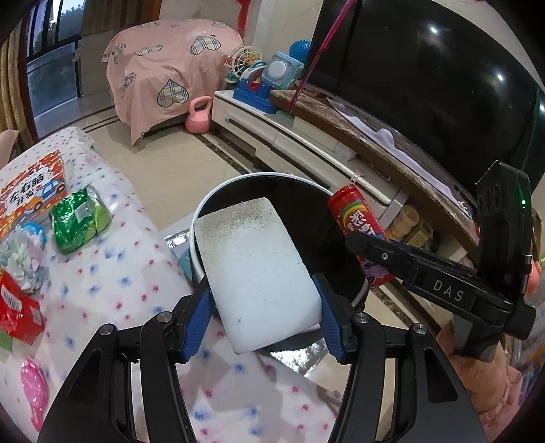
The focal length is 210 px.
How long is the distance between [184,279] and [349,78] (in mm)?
1055

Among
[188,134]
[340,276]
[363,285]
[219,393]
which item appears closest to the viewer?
[219,393]

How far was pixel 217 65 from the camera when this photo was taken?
41.26 inches

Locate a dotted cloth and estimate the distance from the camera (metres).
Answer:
(112,273), 0.177 metres

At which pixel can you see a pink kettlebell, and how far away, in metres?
(199, 116), 1.245 metres

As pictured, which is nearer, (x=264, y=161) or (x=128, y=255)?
(x=128, y=255)

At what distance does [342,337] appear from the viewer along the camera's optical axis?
0.223 ft

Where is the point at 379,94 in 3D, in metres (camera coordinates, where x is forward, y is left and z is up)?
(0.693, -0.522, 0.574)

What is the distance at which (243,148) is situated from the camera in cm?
122.1

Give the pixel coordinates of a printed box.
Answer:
(31,194)

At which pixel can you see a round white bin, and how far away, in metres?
(218, 194), 0.246 metres

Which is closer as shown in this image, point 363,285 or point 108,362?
point 108,362

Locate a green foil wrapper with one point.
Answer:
(80, 218)

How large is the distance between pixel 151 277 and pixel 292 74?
3.830 feet

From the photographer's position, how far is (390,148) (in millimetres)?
666

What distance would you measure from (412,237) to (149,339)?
946 millimetres

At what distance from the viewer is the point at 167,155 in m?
1.123

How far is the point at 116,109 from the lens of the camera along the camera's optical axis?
103.3 centimetres

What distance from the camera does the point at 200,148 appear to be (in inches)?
48.25

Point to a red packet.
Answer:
(17, 317)

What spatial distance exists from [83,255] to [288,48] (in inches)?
58.76

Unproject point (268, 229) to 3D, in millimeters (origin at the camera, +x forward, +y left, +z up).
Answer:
(117, -4, -3)

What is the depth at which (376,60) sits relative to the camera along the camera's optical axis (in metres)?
0.612
